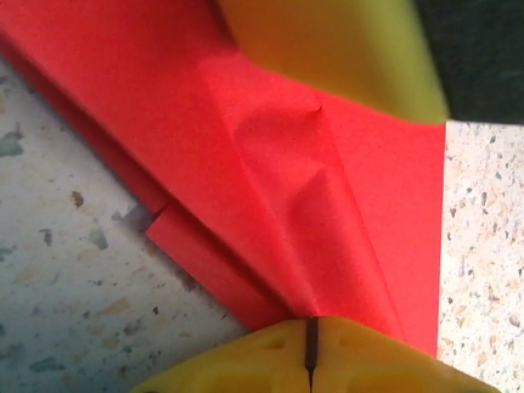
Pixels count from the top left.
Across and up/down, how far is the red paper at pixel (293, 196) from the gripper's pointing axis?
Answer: left: 0.004 m, up: 0.028 m
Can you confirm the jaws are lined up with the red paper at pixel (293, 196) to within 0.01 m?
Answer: no
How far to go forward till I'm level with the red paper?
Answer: 0.010 m
